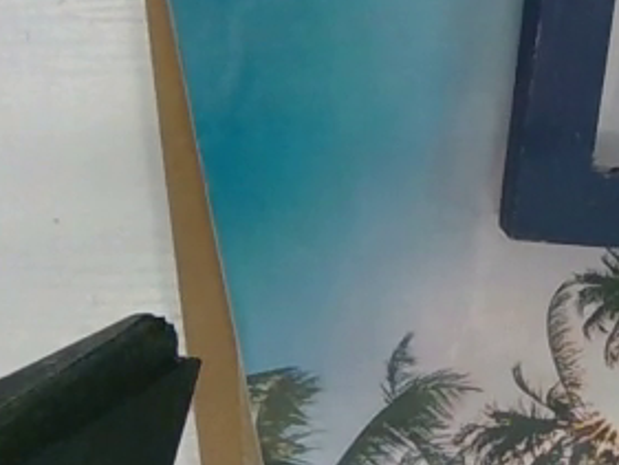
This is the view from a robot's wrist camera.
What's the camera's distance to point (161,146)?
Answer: 277 mm from the camera.
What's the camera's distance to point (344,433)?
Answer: 293 mm from the camera.
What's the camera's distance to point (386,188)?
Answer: 276 mm from the camera.
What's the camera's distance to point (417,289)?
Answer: 282 mm from the camera.
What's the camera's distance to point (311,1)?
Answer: 265 mm from the camera.
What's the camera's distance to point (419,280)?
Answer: 282 mm from the camera.
